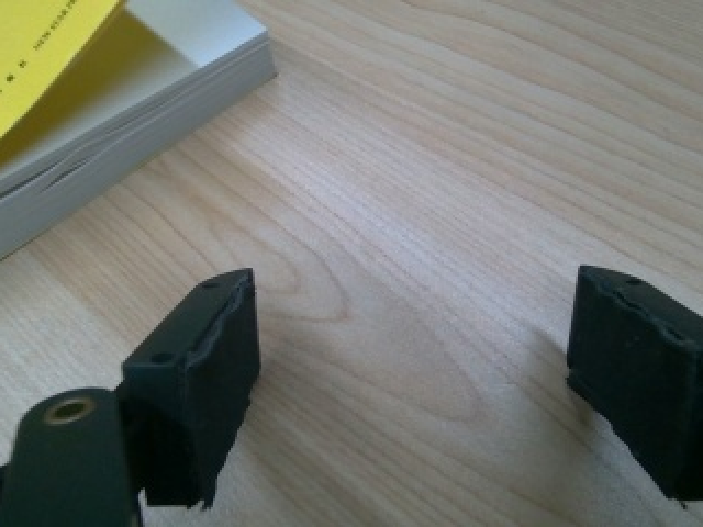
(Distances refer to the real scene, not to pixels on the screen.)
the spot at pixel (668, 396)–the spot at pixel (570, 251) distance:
2 inches
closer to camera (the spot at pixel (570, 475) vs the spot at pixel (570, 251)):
The spot at pixel (570, 475)
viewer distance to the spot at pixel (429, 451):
4 inches
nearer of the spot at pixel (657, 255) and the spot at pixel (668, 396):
The spot at pixel (668, 396)
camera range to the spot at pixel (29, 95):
4 inches
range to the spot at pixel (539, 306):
4 inches
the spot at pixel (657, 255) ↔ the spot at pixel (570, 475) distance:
2 inches
